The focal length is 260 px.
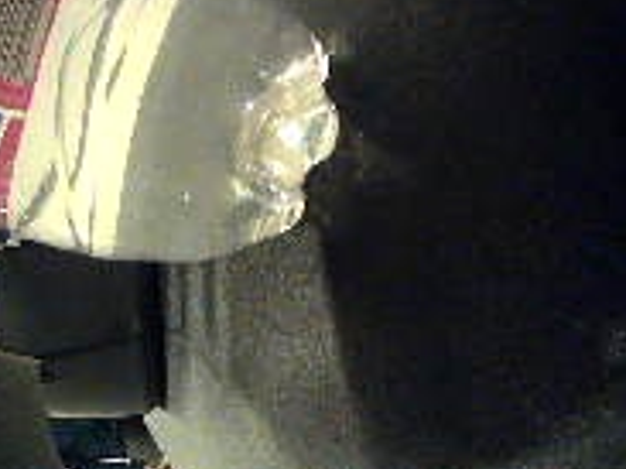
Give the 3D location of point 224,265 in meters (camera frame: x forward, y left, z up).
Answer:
(0.109, 0.037, -0.014)

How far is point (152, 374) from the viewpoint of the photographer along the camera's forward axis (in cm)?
19.0

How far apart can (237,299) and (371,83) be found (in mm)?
87

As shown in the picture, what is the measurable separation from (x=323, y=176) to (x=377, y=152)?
0.67 inches

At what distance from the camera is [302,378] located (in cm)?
7.4

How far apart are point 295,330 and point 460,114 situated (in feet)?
0.220

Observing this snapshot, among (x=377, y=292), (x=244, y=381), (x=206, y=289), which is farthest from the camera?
(x=206, y=289)

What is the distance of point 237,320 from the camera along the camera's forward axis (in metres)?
0.100

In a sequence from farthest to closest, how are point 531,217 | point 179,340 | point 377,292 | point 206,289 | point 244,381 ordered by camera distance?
point 179,340
point 206,289
point 244,381
point 377,292
point 531,217

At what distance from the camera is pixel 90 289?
0.149 metres

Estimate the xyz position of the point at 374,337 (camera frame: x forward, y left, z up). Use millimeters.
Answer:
(58, -13, -23)

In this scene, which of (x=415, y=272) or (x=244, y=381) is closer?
(x=415, y=272)

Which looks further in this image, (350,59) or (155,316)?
(155,316)

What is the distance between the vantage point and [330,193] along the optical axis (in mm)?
65

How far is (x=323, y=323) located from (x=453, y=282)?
1.35 inches

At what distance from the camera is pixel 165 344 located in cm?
18.9

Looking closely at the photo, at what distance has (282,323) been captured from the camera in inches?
3.14

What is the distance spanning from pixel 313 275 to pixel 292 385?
0.037 meters

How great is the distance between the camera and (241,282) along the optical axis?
9.8 cm

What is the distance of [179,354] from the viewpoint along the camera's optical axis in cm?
16.1

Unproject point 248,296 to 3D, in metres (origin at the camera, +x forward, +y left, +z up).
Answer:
(0.094, 0.023, -0.023)

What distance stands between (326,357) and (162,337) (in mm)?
186

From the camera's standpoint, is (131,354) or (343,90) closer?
(343,90)
